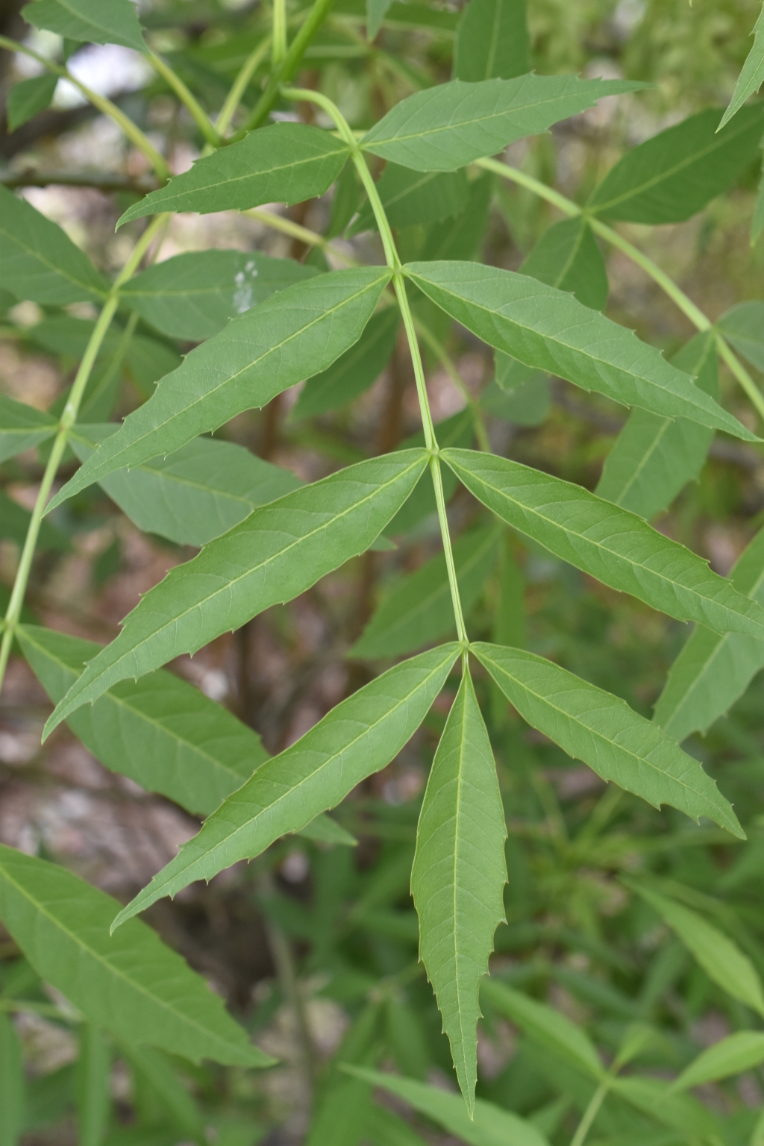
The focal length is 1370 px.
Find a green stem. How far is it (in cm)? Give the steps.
Location: (406, 322)
Edge pixels: (320, 93), (466, 643)
Span in the image = sqrt((466 - 320)^2 + (643 - 93)^2) = 569 px
Real span: about 9.6 cm
Distance = focal length * real span / span in the image = 1370 * 9.6 / 569 = 23.1 cm
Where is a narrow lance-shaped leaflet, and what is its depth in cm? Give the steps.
Location: (254, 570)
Edge pixels: (45, 731), (426, 453)
Span in the image = sqrt((426 - 45)^2 + (731 - 453)^2) = 472 px
Real span: about 7.2 cm
Distance = focal length * real span / span in the image = 1370 * 7.2 / 472 = 20.9 cm
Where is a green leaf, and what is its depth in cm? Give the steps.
Location: (459, 876)
Edge pixels: (466, 669), (470, 1113)
Span in the image = sqrt((470 - 466)^2 + (1113 - 669)^2) = 444 px
Real span: about 6.5 cm
Distance = focal length * real span / span in the image = 1370 * 6.5 / 444 = 20.1 cm
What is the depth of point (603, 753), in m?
0.206
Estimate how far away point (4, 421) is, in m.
0.253
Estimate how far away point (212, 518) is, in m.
0.248
